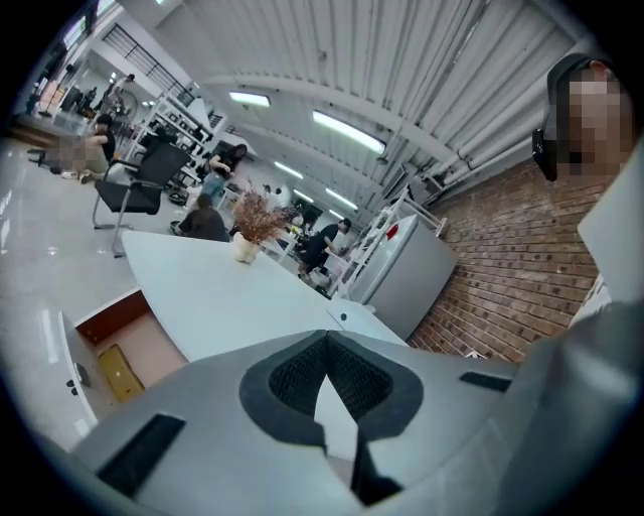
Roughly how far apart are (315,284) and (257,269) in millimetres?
2350

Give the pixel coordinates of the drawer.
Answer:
[105, 318]

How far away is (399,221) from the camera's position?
1326 mm

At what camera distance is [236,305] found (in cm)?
30.4

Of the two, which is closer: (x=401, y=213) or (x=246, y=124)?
(x=401, y=213)

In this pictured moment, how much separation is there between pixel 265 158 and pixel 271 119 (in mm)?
1863

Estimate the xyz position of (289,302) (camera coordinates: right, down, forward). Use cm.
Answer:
(-11.3, 15.1, 47.2)

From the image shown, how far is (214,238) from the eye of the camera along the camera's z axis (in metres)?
1.411

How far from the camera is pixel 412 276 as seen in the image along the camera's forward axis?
1090 millimetres

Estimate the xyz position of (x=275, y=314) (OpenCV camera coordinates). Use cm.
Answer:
(-12.6, 15.1, 36.7)

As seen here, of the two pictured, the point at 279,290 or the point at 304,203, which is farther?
the point at 304,203

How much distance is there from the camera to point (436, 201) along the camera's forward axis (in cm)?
226.0

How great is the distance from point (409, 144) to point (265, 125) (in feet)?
12.851

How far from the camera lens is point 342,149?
3.049 metres

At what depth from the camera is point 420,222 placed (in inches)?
42.26

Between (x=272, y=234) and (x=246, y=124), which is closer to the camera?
(x=272, y=234)

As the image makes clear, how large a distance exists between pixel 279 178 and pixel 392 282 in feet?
16.949

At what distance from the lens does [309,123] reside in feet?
8.758
